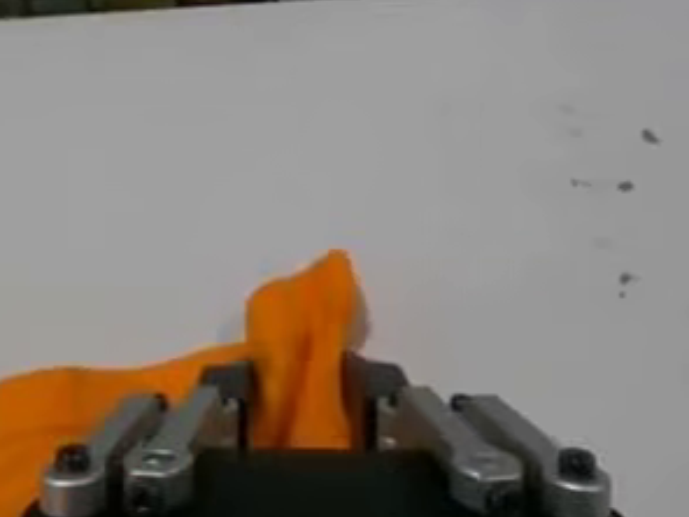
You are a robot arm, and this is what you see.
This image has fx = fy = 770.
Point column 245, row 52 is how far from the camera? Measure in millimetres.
368 millimetres

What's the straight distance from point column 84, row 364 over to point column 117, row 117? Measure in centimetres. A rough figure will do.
14 centimetres

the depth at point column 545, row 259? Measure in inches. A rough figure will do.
10 inches

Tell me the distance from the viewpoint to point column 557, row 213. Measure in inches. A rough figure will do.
11 inches

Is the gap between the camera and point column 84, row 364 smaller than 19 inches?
Yep

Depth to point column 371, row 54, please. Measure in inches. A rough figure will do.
14 inches

